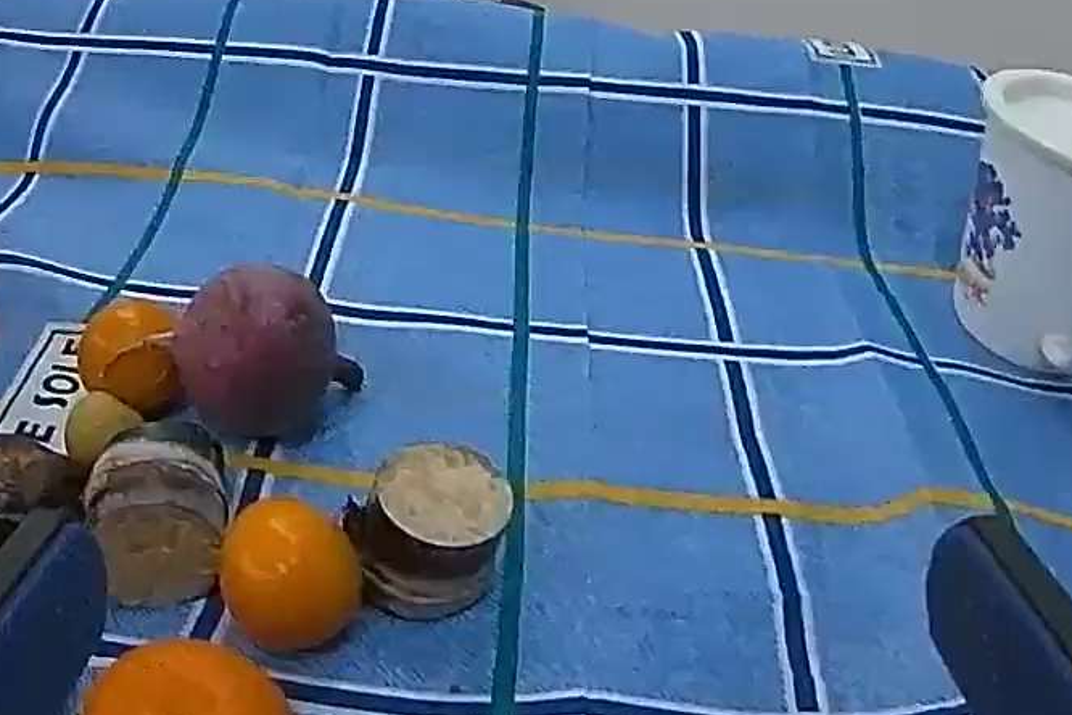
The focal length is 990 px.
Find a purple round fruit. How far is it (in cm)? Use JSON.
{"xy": [258, 359], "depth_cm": 27.7}
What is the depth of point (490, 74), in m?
0.459
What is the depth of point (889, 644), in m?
0.235
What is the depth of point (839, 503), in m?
0.282
